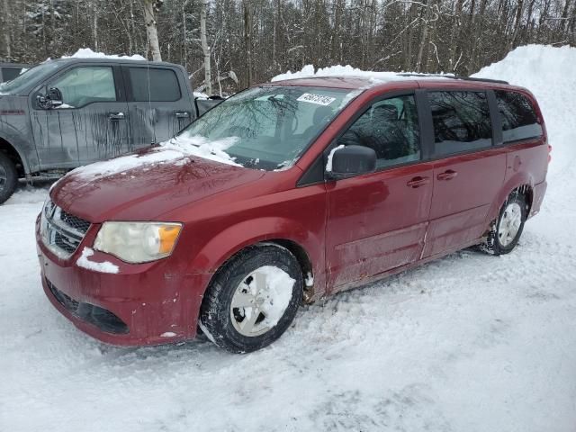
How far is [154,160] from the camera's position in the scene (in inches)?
131

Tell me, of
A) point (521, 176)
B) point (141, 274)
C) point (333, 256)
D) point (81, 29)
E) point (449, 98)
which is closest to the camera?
point (141, 274)

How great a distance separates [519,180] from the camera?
4.81 meters

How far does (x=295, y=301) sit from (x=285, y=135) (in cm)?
118

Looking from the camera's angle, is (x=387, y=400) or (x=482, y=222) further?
(x=482, y=222)

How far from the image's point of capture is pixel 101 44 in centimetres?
3347

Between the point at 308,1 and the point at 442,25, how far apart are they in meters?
14.0

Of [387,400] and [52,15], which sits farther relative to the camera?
[52,15]

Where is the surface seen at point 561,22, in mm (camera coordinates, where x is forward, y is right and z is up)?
(23922, 13888, 9815)

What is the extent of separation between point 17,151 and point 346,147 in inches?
191

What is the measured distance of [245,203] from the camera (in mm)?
2807

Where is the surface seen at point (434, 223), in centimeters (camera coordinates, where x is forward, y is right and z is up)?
(395, 123, -6)

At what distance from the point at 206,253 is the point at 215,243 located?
0.08 meters

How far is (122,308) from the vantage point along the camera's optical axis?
8.45 ft

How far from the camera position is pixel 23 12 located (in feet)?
110

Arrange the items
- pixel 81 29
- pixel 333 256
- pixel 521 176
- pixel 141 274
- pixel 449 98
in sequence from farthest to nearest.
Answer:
pixel 81 29 → pixel 521 176 → pixel 449 98 → pixel 333 256 → pixel 141 274

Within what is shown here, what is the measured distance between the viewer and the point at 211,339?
2898 mm

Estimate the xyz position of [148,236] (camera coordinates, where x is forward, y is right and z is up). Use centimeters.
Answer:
(256, -76, -11)

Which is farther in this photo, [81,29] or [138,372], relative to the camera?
[81,29]

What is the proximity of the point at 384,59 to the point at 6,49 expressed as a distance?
22025mm

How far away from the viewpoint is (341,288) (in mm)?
3486

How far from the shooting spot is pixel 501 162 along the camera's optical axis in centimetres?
450

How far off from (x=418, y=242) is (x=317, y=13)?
105 ft
